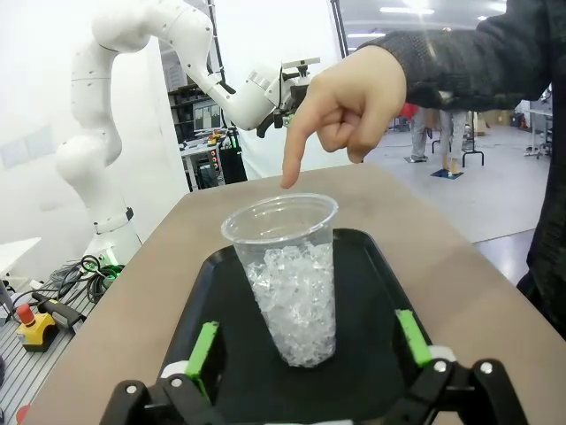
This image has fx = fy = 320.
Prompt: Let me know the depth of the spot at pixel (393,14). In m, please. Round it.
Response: 4.60m

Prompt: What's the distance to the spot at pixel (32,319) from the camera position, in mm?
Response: 505mm

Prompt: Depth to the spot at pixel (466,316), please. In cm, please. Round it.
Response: 30cm

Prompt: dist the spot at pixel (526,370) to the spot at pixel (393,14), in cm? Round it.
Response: 611cm

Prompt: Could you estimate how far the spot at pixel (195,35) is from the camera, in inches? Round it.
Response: 24in

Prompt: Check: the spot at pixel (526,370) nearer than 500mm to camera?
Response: Yes

